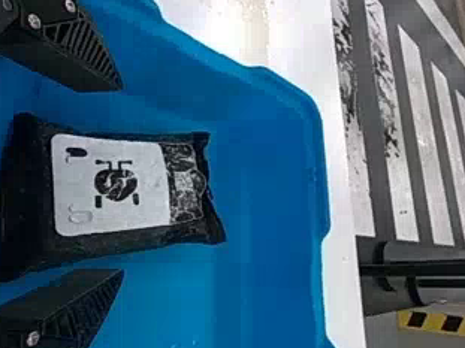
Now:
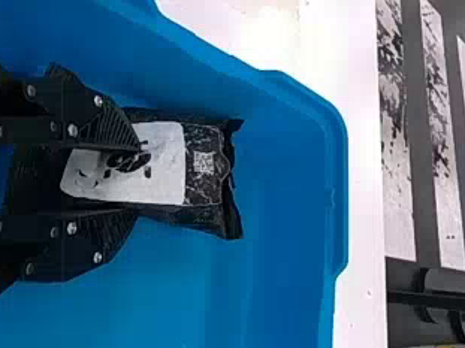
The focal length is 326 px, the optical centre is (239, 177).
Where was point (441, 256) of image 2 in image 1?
[396, 230]
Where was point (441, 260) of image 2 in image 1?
[397, 234]
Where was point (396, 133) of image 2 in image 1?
[350, 118]
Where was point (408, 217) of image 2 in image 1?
[366, 196]
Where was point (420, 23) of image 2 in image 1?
[365, 13]
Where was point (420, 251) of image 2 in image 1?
[378, 227]
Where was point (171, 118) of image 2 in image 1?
moved
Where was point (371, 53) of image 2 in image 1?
[330, 43]
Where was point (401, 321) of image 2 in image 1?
[365, 293]
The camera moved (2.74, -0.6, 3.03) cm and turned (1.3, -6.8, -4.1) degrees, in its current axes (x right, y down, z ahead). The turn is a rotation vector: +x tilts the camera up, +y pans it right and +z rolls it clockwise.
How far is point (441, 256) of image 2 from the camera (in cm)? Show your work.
Same point in image 1: (396, 230)
Lens distortion: small
Corrected for the turn = (396, 230) rotated by (-1.3, 6.8, 4.1) degrees = (443, 255)
Shift in x = 443 - 441 = 2 px, too small to triangulate
Depth: about 213.8 cm
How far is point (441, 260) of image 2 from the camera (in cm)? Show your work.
Same point in image 1: (397, 234)
Lens distortion: small
Corrected for the turn = (397, 234) rotated by (-1.3, 6.8, 4.1) degrees = (444, 259)
Shift in x = 444 - 441 = 3 px, too small to triangulate
Depth: about 212.7 cm
